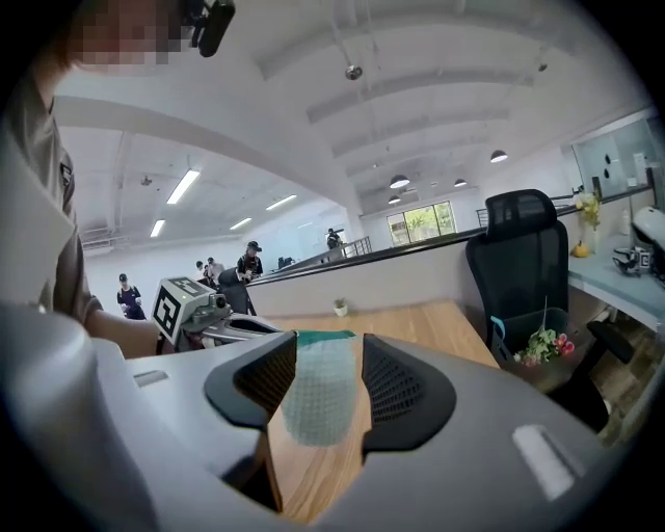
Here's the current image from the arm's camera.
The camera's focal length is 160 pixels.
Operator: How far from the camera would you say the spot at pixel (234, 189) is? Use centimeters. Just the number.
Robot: 407.5
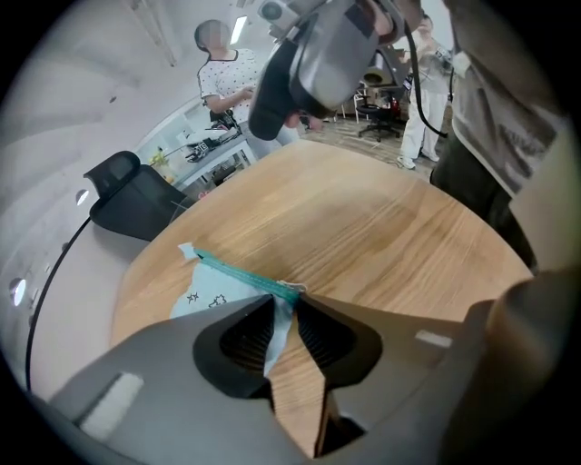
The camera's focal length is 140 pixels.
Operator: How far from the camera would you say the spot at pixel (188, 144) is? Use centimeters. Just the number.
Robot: 97.9
